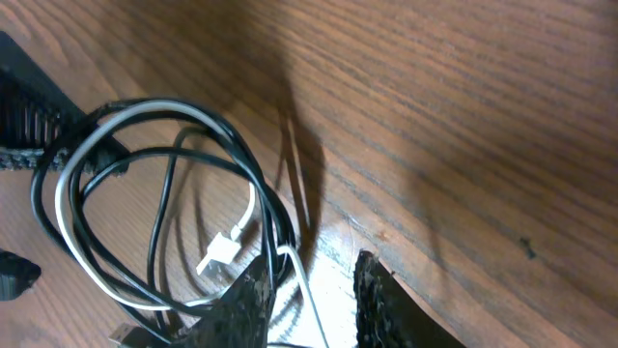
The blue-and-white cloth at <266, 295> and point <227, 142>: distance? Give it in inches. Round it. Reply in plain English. I can't see the blue-and-white cloth here.
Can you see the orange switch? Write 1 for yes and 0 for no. 0
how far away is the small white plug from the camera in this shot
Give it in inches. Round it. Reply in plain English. That's 7 in.
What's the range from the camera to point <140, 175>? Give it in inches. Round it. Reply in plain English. That's 9 in.
